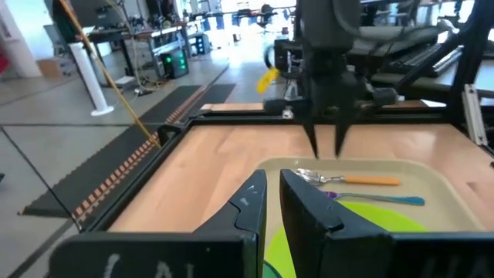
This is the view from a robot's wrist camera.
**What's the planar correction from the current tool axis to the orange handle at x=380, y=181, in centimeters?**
24.1 centimeters to the right, 18.0 centimeters down

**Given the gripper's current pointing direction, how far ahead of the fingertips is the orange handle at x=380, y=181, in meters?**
Around 0.329 meters

